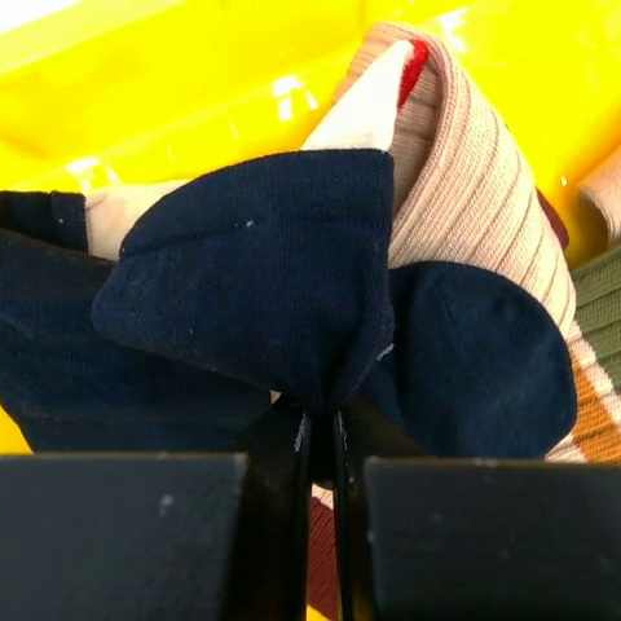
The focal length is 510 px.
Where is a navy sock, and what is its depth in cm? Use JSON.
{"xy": [249, 277], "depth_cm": 10.5}
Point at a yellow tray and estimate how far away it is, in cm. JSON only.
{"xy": [108, 91], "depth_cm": 16.0}
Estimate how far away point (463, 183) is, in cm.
13.8
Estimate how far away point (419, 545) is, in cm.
3.1
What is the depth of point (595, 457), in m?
0.167
